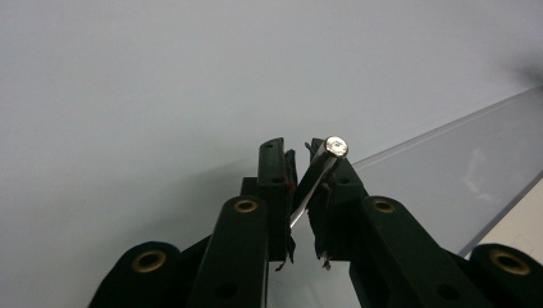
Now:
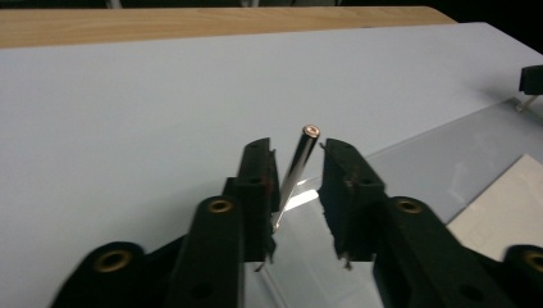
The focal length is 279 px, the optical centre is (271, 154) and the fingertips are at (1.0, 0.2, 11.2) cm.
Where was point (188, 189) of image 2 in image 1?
[196, 176]
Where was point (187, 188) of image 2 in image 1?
[193, 174]
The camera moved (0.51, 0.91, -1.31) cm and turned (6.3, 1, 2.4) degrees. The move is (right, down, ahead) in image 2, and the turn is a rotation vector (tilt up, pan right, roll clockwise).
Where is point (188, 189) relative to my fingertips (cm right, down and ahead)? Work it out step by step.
Match in image 1: (196, 176)
Lens distortion: small
Without the rotation = (196, 176) rotated by (-6.3, -1, -2.4) degrees = (191, 211)
Parallax in y = 211 - 189 = 22 px
Pixels from centre = 211 - 154 = 57 px
Depth = (focal length * move down - pixels from centre * move ahead) / parallax = (279 * 0.91 - 57 * (-1.31)) / 22 = (253.89 - (-74.67)) / 22 = 328.56 / 22 = 14.9 cm
Right of the camera = (x - centre x) * depth / focal length = (188 - 271) * 14.9 / 279 = -4.4 cm
Down from the camera = (y - centre y) * depth / focal length = (189 - 154) * 14.9 / 279 = 1.9 cm
From the fingertips = (right, down, depth) - fingertips = (-4.4, 1.9, 14.9) - (1.0, 0.2, 11.2) = (-5.4, 1.7, 3.7) cm
Is that point where the fingertips would close? no
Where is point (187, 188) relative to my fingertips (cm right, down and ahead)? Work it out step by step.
Match in image 1: (193, 174)
Lens distortion: small
Without the rotation = (193, 174) rotated by (-6.3, -1, -2.4) degrees = (188, 209)
Parallax in y = 209 - 188 = 21 px
Pixels from centre = 209 - 154 = 55 px
Depth = (focal length * move down - pixels from centre * move ahead) / parallax = (279 * 0.91 - 55 * (-1.31)) / 21 = (253.89 - (-72.05)) / 21 = 325.94 / 21 = 15.5 cm
Right of the camera = (x - centre x) * depth / focal length = (187 - 271) * 15.5 / 279 = -4.7 cm
Down from the camera = (y - centre y) * depth / focal length = (188 - 154) * 15.5 / 279 = 1.9 cm
From the fingertips = (right, down, depth) - fingertips = (-4.7, 1.9, 15.5) - (1.0, 0.2, 11.2) = (-5.7, 1.7, 4.3) cm
Is that point where the fingertips would close? no
